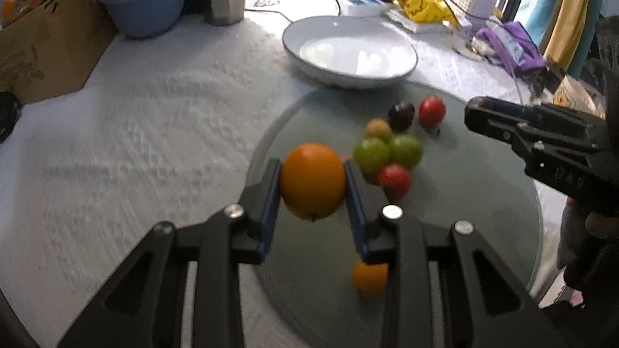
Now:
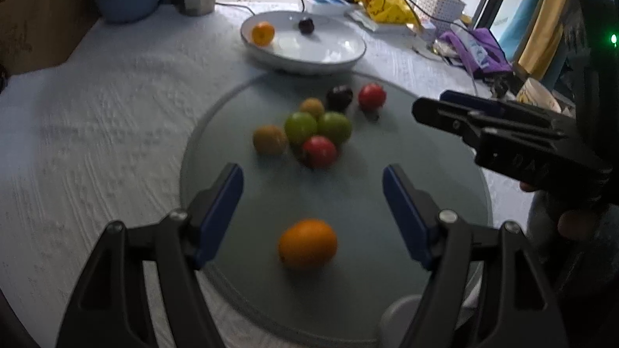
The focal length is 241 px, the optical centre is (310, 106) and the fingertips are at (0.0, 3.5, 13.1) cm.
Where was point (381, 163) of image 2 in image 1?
[448, 183]
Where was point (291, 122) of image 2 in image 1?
[361, 150]
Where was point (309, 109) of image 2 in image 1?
[377, 134]
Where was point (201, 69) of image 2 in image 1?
[244, 88]
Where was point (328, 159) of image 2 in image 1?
[405, 188]
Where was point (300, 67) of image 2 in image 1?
[356, 82]
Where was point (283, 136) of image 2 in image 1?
[354, 166]
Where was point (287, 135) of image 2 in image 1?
[358, 165]
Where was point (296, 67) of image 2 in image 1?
[352, 82]
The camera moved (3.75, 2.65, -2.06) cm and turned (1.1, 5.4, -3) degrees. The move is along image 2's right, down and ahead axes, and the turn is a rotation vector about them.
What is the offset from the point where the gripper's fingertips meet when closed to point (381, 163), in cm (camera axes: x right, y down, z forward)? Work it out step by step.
Same point in image 1: (448, 183)
Lens distortion: too large to triangulate
Depth by eye ≈ 21.7 cm
Right of the camera ≈ 6.7 cm
Down from the camera ≈ 5.4 cm
From the fingertips = (right, down, depth) - fingertips = (6.7, 5.4, 21.7) - (0.0, 3.5, 13.1) = (6.7, 1.9, 8.6) cm
Between the fingers? no
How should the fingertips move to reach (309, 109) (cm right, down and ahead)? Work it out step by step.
Same point in image 1: (377, 134)
Lens distortion: small
Corrected for the turn = (377, 134) rotated by (-1.1, -5.4, 3) degrees = (352, 141)
Shift in x = 352 - 309 = 43 px
Pixels from centre = 352 - 310 = 42 px
Depth = (focal length * move right - pixels from centre * move ahead) / shift = (241 * 3.75 - 42 * (-2.06)) / 43 = (903.75 - (-86.52)) / 43 = 990.27 / 43 = 23.0 cm
Right of the camera = (x - centre x) * depth / focal length = (309 - 310) * 23.0 / 241 = -0.1 cm
Down from the camera = (y - centre y) * depth / focal length = (109 - 106) * 23.0 / 241 = 0.3 cm
From the fingertips = (right, down, depth) - fingertips = (-0.1, 0.3, 23.0) - (0.0, 3.5, 13.1) = (-0.1, -3.2, 9.9) cm
Between the fingers? no
